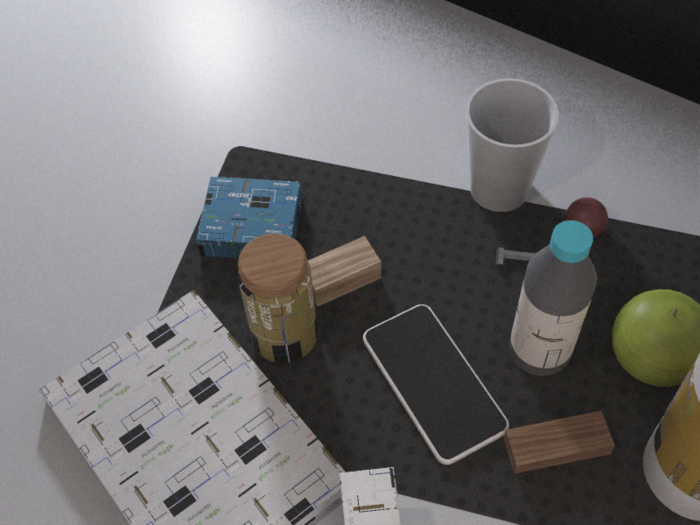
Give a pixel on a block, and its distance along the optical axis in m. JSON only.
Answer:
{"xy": [558, 442], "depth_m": 0.796}

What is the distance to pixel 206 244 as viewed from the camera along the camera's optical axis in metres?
0.912

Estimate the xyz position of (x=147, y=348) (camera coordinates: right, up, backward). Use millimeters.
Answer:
(-179, -76, -850)

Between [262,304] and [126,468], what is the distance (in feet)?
0.577

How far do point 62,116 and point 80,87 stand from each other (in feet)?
0.144

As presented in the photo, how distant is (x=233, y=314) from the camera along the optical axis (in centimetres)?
89.3

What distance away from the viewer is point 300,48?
108.3 cm

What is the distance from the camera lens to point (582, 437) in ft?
2.618

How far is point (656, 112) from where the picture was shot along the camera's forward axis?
1017 mm

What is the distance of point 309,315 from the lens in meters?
0.818

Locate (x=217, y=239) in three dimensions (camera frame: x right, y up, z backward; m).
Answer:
(-0.125, 0.022, -0.907)

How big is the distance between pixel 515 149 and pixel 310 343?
251mm

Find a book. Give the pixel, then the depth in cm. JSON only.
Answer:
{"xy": [192, 428], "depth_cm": 80.7}

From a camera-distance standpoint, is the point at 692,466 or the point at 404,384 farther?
the point at 404,384

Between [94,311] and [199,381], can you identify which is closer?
[199,381]

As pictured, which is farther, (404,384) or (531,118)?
(531,118)

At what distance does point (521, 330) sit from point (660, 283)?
6.80 inches

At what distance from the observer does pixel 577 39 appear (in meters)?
1.120

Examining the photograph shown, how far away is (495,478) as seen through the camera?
799 millimetres
